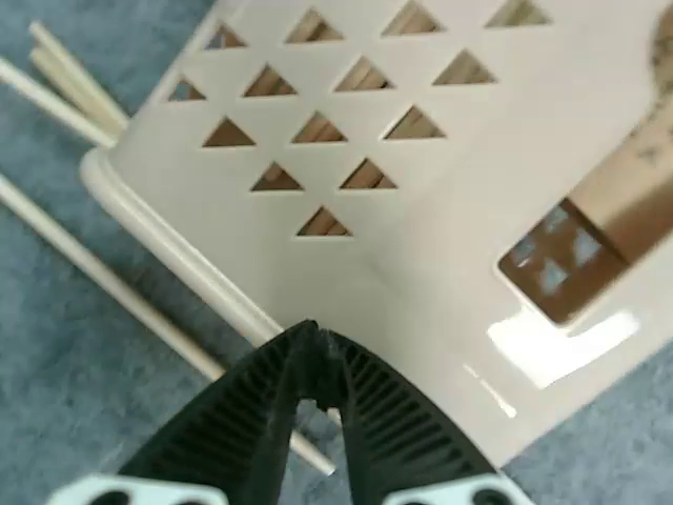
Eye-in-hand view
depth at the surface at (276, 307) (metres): 0.147
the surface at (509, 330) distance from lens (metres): 0.143
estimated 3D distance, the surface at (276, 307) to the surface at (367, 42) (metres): 0.082
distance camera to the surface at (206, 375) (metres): 0.168
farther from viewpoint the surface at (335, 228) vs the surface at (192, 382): surface at (192, 382)
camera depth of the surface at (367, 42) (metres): 0.133
